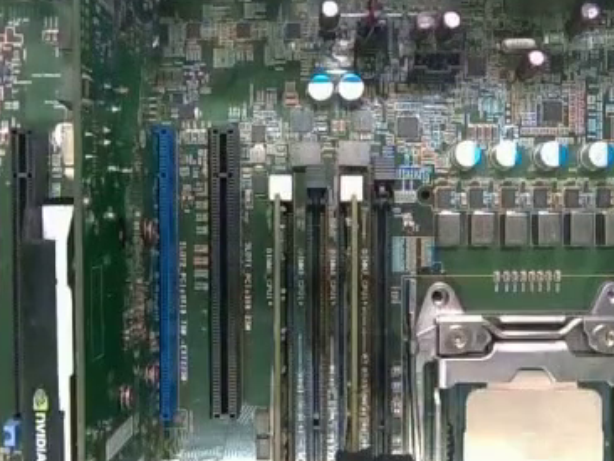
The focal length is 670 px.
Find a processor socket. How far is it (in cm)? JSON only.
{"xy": [527, 445], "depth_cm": 20.6}
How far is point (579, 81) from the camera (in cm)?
21.2
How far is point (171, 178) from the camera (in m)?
0.21
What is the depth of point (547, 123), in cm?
21.2
